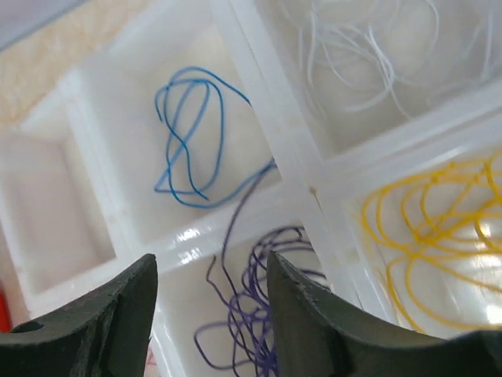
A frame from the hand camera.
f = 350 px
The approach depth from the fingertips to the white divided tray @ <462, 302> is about 1.0 centimeters.
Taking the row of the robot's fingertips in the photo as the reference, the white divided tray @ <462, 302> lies below it.
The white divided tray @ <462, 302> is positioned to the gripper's right.
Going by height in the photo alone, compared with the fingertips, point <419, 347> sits lower.
